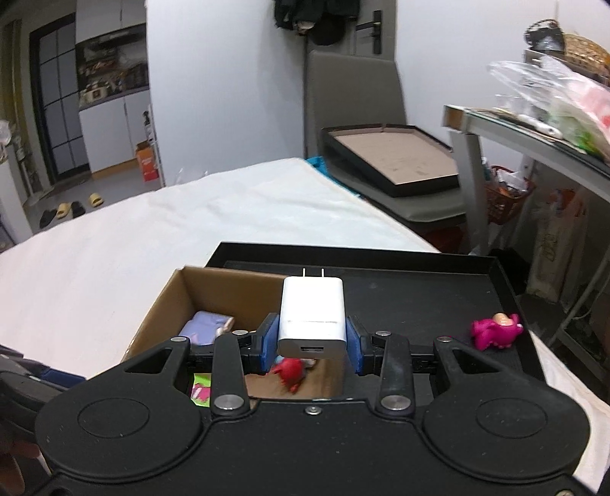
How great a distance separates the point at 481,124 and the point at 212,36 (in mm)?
1438

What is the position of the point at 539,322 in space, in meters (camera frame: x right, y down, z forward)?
(0.720, 0.225, 0.679)

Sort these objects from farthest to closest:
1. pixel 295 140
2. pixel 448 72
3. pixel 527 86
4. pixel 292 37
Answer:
1. pixel 295 140
2. pixel 292 37
3. pixel 448 72
4. pixel 527 86

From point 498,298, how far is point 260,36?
161.3 centimetres

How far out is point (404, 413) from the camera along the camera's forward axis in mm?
53

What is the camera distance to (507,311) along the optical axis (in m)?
0.304

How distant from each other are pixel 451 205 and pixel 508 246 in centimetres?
29.9

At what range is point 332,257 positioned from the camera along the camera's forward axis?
0.380 metres

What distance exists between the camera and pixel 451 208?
0.616 meters

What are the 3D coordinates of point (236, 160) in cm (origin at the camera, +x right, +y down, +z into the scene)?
(-44.5, -53.0, 155.5)

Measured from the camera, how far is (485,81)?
62.0 centimetres

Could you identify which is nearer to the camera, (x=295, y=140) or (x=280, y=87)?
(x=280, y=87)

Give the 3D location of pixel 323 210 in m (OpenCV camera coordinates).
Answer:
(0.019, -0.078, 0.530)

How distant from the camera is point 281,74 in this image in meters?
1.398

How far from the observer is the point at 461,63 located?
0.664 metres

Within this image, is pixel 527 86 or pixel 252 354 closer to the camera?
pixel 252 354

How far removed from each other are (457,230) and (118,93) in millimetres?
2773

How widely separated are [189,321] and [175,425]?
22.4 centimetres

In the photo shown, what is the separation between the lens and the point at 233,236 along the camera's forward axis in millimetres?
465

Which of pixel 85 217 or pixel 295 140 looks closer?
pixel 85 217

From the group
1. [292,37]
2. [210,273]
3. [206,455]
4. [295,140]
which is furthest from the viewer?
[295,140]

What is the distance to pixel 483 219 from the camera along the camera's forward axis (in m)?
0.539

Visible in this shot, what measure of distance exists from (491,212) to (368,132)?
0.481 metres
